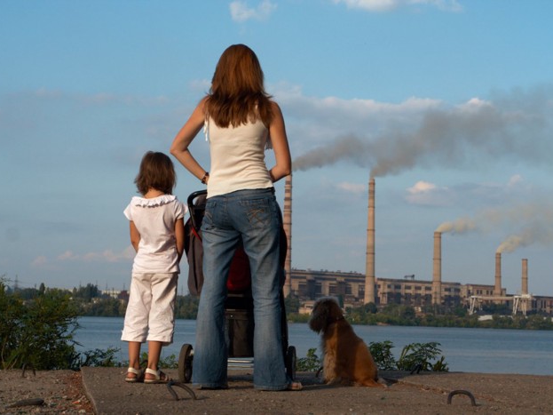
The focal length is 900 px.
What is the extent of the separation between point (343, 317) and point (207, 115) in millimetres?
1846

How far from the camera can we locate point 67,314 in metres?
7.98

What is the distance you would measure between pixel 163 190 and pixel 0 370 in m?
2.40

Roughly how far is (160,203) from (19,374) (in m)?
1.97

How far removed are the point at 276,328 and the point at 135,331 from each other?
1.24 metres

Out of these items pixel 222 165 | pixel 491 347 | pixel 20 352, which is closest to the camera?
pixel 222 165

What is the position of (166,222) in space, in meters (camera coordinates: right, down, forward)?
(-0.76, 0.10, 6.25)

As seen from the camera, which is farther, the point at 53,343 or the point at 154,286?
the point at 53,343

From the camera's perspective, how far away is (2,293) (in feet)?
26.5

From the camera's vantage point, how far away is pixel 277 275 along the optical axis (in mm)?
5578

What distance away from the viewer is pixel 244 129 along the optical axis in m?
5.56

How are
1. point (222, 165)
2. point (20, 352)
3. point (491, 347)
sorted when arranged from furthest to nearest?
point (491, 347) → point (20, 352) → point (222, 165)

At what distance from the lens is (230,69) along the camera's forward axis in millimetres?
5617

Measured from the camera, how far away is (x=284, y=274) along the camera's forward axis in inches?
224

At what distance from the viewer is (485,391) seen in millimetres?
6059

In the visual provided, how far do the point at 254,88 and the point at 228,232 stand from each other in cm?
91

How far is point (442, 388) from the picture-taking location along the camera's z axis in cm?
604

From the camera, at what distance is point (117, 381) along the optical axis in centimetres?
612

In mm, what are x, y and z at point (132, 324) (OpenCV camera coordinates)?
(-1010, 823, 6339)

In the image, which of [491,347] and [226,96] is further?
[491,347]

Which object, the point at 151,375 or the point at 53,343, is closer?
the point at 151,375

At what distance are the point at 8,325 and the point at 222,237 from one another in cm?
319

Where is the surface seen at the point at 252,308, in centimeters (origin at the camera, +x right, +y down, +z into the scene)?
(-16, 69, 614)
